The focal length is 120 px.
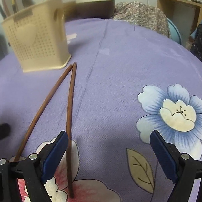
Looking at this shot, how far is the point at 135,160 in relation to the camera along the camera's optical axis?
123 mm

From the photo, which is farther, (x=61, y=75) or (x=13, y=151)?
(x=61, y=75)

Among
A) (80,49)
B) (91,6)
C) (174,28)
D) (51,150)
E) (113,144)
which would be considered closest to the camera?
(51,150)

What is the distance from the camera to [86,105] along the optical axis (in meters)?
0.18

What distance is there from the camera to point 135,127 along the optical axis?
0.497ft

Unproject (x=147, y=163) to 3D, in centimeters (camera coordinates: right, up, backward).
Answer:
(5.3, -7.3, -11.8)

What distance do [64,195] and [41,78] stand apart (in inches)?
8.87

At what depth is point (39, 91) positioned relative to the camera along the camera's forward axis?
0.698ft

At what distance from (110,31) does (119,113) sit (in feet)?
1.12

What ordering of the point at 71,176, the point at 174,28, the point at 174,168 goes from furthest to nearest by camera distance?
the point at 174,28 → the point at 71,176 → the point at 174,168

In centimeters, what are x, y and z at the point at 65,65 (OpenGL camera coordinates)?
(-8.1, 7.9, -25.7)

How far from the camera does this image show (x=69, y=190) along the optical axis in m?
0.10

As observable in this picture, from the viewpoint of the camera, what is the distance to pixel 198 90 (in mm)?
178

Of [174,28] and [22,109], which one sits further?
[174,28]

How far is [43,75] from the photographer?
0.25 metres

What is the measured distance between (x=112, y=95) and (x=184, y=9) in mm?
1163

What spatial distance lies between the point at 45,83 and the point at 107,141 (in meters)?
0.17

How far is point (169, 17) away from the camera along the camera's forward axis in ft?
2.87

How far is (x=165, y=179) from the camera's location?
101 mm

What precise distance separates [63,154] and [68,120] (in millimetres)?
70

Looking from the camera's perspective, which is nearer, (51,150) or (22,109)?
(51,150)

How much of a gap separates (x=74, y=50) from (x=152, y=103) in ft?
0.81

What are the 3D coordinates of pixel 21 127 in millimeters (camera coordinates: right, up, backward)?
(-132, -43, -163)
